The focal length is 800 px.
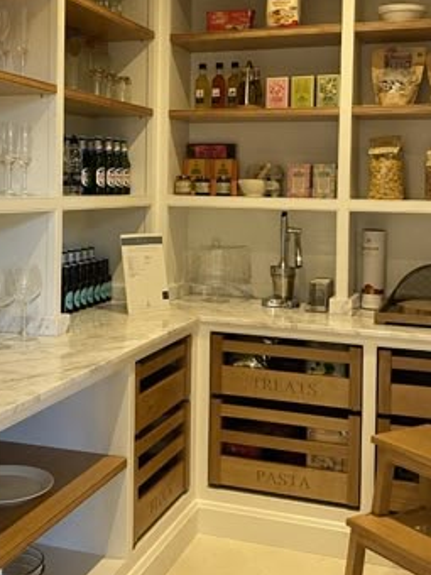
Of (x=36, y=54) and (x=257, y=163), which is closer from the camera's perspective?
(x=36, y=54)

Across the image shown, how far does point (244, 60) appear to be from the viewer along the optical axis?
11.9 feet

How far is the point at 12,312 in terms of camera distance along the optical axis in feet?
8.70

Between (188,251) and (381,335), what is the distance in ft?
3.76

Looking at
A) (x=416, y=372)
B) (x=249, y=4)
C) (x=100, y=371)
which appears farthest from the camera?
(x=249, y=4)

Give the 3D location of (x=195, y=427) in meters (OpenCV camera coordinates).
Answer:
(-0.08, 0.54, 3.21)

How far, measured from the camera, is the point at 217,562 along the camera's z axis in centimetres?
304

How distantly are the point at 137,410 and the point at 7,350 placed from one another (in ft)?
1.62

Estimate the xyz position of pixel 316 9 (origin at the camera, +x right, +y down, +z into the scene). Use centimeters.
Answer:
(45, -124, 352)

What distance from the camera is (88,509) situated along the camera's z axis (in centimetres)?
263

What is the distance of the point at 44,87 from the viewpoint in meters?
2.49

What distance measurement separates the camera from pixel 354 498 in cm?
308

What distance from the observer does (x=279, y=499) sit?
3171 millimetres

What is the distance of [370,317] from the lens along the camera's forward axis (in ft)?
10.7

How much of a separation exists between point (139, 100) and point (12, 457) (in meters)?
1.61

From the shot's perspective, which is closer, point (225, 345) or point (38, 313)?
point (38, 313)

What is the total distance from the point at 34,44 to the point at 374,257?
5.53 feet

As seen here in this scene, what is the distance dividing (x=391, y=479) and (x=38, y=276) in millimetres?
1343

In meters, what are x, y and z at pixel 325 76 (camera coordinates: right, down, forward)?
(0.46, -0.87, 3.31)

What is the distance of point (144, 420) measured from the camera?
2717 mm

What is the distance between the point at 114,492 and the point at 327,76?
186 cm

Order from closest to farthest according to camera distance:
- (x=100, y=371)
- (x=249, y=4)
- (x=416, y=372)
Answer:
(x=100, y=371) < (x=416, y=372) < (x=249, y=4)

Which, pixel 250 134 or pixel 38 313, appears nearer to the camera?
pixel 38 313
